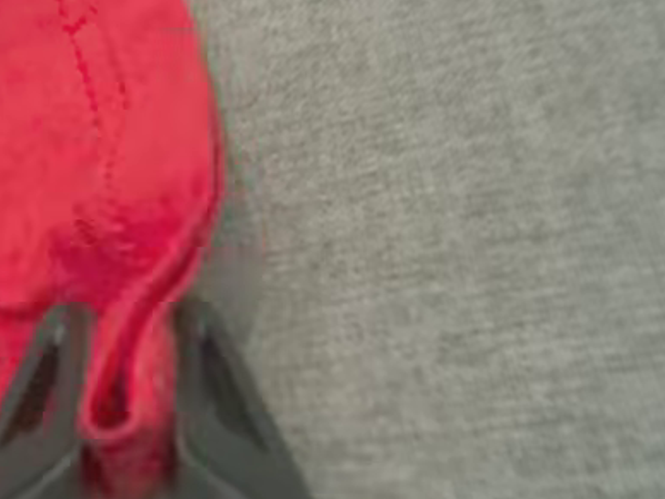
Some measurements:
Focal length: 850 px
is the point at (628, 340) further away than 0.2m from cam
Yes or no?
No.

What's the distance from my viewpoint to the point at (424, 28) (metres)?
About 0.12m.

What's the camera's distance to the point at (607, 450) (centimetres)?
About 9cm.

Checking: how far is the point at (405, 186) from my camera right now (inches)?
About 4in.

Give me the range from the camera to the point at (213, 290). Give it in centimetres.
About 10cm.

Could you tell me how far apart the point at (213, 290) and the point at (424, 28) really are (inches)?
About 2in.

